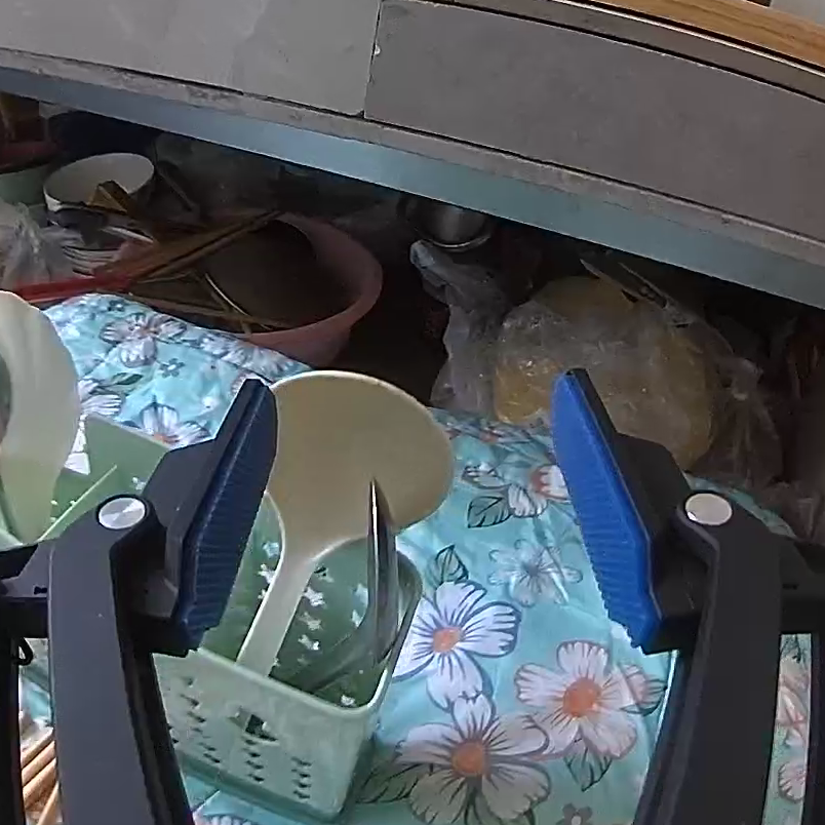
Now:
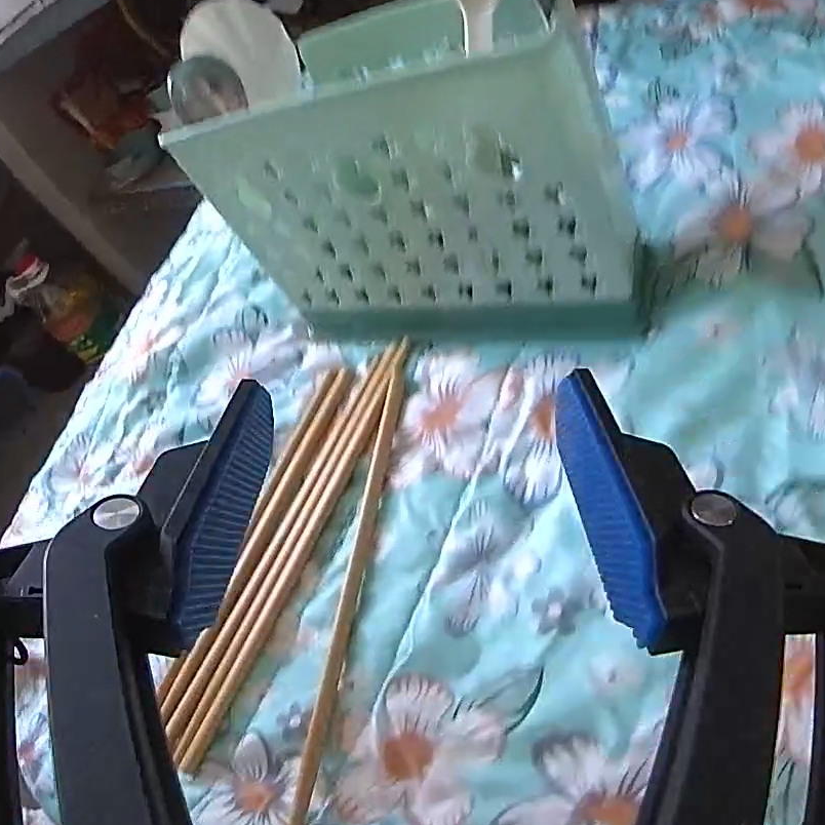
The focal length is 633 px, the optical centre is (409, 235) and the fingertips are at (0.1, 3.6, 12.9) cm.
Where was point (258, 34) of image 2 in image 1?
[49, 364]
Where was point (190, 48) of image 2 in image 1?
out of view
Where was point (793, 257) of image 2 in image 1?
[515, 819]
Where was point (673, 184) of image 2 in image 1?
[423, 686]
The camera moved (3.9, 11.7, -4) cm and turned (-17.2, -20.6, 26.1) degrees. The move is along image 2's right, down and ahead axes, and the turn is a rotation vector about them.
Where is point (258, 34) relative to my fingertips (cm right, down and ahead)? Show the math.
In image 1: (49, 364)
Lens distortion: too large to triangulate
Depth by eye ~ 29.2 cm
Right of the camera ~ -7.4 cm
Down from the camera ~ -9.9 cm
From the fingertips = (right, down, depth) - fingertips = (-7.4, -9.9, 29.2) - (0.1, 3.6, 12.9) = (-7.5, -13.5, 16.3) cm
Between the fingers? no
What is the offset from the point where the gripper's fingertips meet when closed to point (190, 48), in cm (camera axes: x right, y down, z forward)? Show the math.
In image 1: out of view, so can't triangulate
Depth by eye ~ 30.1 cm
Right of the camera ~ -11.3 cm
Down from the camera ~ -9.6 cm
From the fingertips = (right, down, depth) - fingertips = (-11.3, -9.6, 30.1) - (0.1, 3.6, 12.9) = (-11.4, -13.2, 17.2) cm
Between the fingers? no
